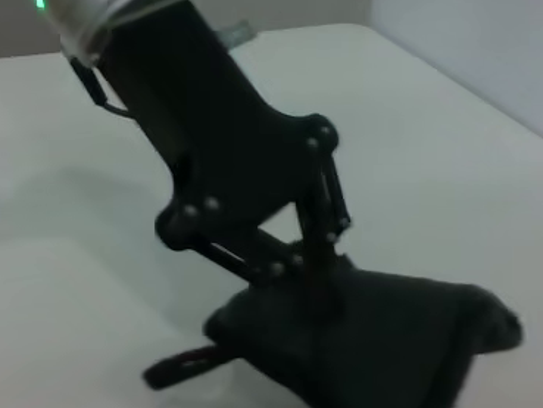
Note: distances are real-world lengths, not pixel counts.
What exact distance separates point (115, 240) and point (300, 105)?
23.4cm

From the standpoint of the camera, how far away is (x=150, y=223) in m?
0.54

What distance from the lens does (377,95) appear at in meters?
0.72

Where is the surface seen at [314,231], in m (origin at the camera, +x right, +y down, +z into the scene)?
(0.017, 0.011, 0.348)

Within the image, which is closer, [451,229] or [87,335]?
[87,335]

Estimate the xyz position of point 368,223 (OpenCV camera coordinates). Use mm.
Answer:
(61, 12, 559)

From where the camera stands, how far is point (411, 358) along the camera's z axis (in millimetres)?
331

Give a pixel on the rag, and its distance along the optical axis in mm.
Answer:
(383, 363), 329 mm

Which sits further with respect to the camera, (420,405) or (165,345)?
(165,345)

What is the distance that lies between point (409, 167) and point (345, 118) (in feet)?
0.26

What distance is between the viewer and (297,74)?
74.8 centimetres

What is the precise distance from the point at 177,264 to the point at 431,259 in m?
0.15

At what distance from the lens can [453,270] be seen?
1.711ft

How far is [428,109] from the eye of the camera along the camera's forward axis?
2.322ft

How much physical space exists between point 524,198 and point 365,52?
256mm

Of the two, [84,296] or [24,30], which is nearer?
[84,296]

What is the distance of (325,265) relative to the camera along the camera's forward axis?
1.139 ft

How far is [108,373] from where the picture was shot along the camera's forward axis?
424 millimetres
